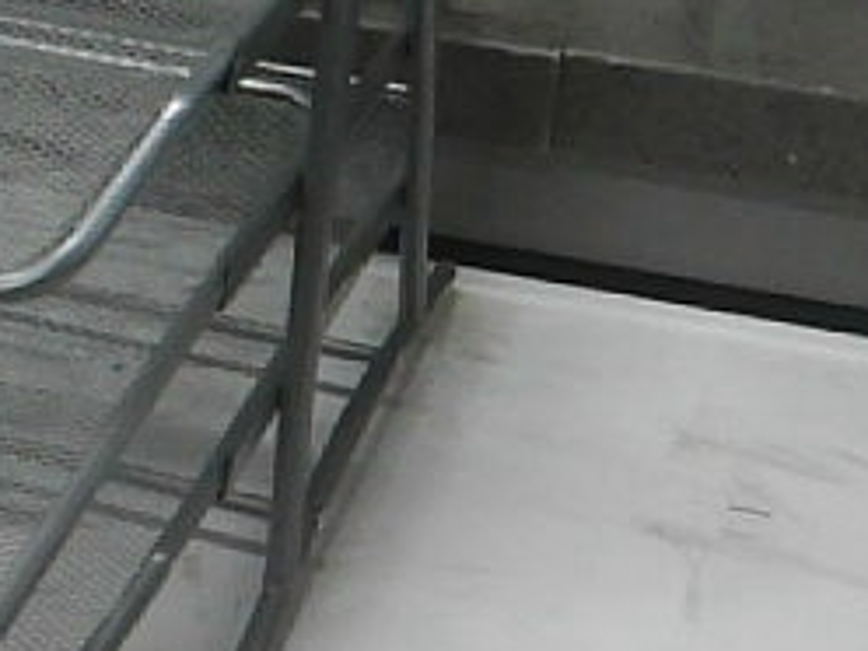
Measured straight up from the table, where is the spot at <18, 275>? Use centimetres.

Its height is 16.1 cm.

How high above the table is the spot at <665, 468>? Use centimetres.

It's 0.0 cm up.

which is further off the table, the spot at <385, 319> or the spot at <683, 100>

The spot at <683, 100> is higher.

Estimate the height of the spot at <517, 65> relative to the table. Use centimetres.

Its height is 8.8 cm.

